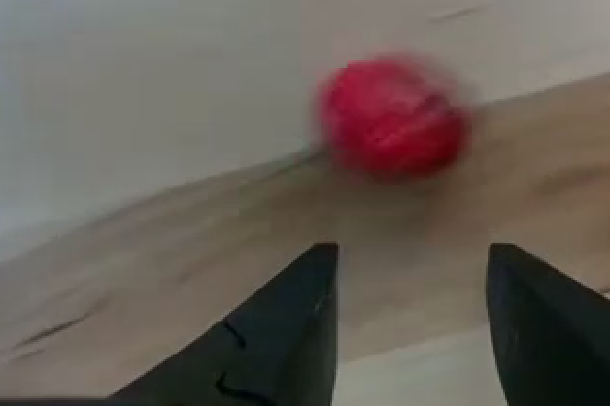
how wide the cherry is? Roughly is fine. 25 mm.
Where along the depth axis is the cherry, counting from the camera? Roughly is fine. 100 mm.
